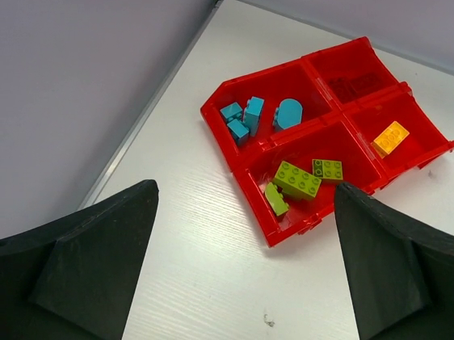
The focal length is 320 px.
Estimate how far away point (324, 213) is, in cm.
39.2
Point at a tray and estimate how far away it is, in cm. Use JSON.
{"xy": [211, 111], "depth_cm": 48.8}
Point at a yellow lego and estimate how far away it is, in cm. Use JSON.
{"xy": [391, 138], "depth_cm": 50.9}
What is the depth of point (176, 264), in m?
0.419
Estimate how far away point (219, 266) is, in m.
0.424
